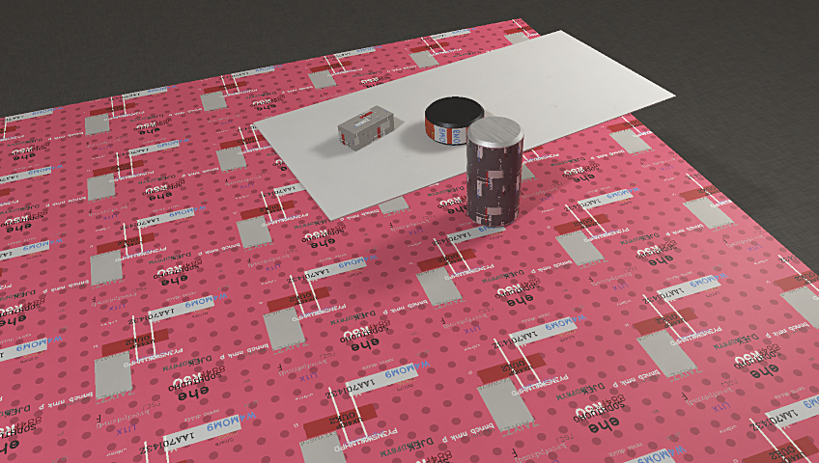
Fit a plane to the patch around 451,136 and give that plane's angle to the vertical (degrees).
0
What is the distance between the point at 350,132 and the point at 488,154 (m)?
0.266
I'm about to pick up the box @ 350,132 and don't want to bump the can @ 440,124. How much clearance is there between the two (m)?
0.045
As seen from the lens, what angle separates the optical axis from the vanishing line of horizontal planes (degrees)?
39
